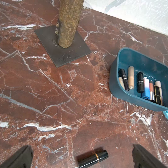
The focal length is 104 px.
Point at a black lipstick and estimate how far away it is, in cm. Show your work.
Pixel: (93, 159)
Edges: (78, 166), (107, 153)
Apparent size = √((107 − 78)² + (166 − 153)²) = 32 px
Real size ≈ 7.6 cm
Distance from the camera = focal length × real size ÷ apparent size = 104 × 7.6 ÷ 32 = 24.7 cm
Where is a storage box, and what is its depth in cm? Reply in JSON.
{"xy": [115, 83], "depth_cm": 30.3}
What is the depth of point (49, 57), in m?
0.321
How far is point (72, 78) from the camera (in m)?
0.321
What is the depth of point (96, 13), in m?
0.463
